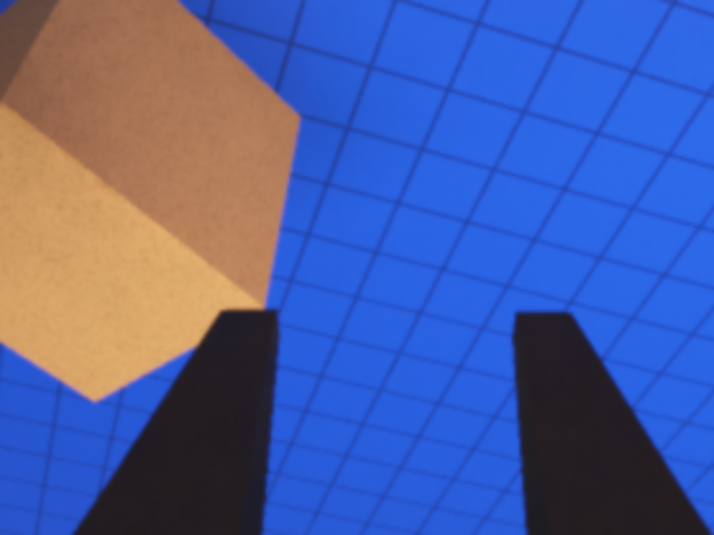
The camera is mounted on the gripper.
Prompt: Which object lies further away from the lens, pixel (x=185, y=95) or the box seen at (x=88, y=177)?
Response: pixel (x=185, y=95)

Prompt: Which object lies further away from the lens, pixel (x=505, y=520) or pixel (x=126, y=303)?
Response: pixel (x=505, y=520)

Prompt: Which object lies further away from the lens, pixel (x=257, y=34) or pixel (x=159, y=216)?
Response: pixel (x=257, y=34)

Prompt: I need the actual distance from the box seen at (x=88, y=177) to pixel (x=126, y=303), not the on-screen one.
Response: approximately 1.6 inches

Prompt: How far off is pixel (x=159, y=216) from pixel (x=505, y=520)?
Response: approximately 11.5 inches

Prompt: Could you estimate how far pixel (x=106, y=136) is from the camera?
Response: approximately 9.3 inches

